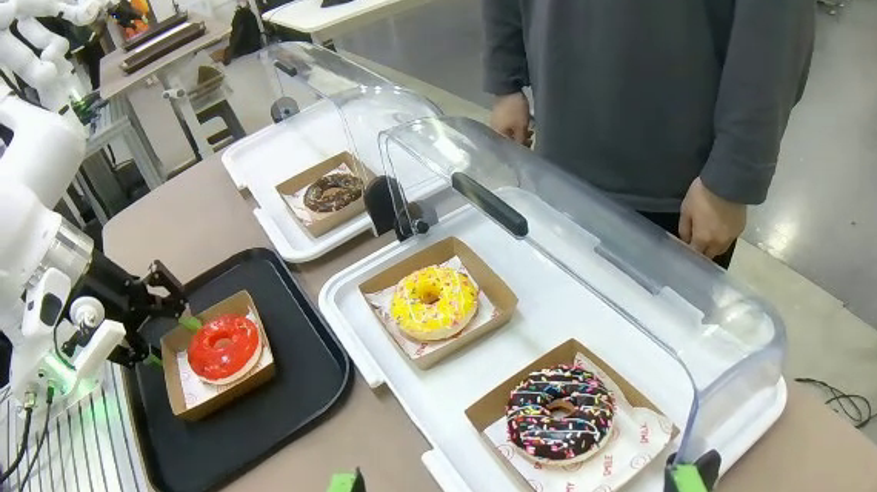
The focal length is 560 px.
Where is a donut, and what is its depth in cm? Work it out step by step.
Location: (559, 412)
Edges: (506, 414), (613, 414)
Size in the image = 613 − 506 = 107 px
True size ≈ 9.1 cm
Distance from the camera = focal length × true size ÷ size in the image = 560 × 9.1 ÷ 107 = 47.6 cm
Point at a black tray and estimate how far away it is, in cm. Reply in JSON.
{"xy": [193, 458], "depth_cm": 52.8}
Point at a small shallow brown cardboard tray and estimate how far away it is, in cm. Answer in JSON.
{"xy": [240, 305], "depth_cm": 65.3}
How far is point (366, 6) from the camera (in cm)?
164.2
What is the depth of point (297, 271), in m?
0.709
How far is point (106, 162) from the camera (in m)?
2.151
